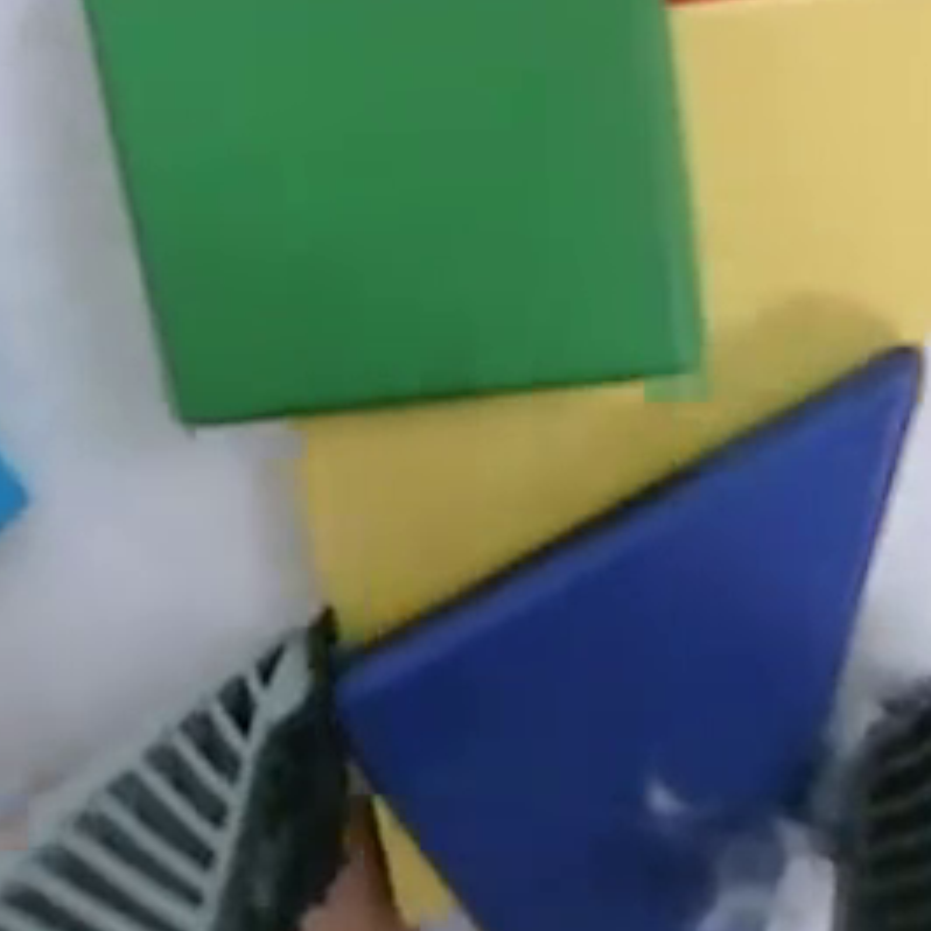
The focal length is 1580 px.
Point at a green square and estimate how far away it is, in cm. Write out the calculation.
Pixel: (390, 110)
Edges: (118, 154), (677, 81)
Size in the image = sqrt((677 - 118)^2 + (154 - 81)^2) = 564 px
Real size: about 3.4 cm
Distance from the camera = focal length * real size / size in the image = 1580 * 3.4 / 564 = 9.5 cm
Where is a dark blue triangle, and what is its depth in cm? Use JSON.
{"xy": [631, 715], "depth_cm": 11.4}
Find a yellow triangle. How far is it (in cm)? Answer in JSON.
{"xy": [897, 145], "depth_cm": 10.2}
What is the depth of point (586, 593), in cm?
11.1
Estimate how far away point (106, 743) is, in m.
0.134
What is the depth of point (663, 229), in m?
0.095
